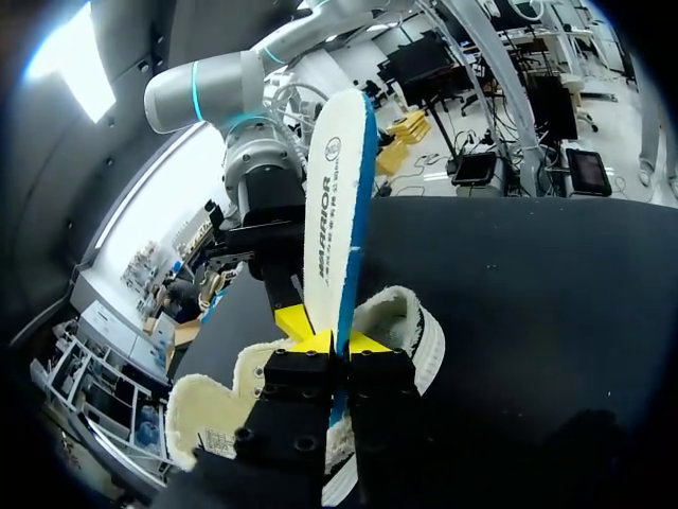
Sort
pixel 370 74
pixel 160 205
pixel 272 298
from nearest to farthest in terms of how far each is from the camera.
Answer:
pixel 272 298 → pixel 160 205 → pixel 370 74

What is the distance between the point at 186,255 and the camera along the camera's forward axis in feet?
11.18

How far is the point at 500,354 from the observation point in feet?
0.39

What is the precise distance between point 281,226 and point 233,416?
0.15 metres

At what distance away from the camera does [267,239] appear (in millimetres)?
176

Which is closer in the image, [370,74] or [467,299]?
[467,299]

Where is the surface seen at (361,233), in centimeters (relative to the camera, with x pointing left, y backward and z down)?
(-0.8, -8.9, -0.6)

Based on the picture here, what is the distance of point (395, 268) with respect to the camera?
24.7cm

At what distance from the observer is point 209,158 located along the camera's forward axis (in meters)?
3.60

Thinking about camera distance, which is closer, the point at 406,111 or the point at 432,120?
the point at 432,120

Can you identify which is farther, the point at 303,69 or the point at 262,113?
the point at 303,69

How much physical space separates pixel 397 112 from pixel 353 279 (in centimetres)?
435.3

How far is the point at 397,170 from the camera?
217.0 cm

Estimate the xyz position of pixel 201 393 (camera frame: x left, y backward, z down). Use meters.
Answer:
(0.087, -0.098, 0.090)

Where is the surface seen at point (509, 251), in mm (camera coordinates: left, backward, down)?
(-155, -165, 2)

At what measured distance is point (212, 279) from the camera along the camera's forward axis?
44.11 inches

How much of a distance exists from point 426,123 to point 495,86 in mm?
1140

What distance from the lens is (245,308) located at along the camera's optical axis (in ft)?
1.40

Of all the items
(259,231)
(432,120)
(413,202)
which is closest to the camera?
(259,231)

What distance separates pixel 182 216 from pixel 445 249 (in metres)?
4.55

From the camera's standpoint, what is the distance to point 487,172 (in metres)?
0.81

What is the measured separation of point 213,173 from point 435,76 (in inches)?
161.14

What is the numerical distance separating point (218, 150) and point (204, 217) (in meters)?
1.40
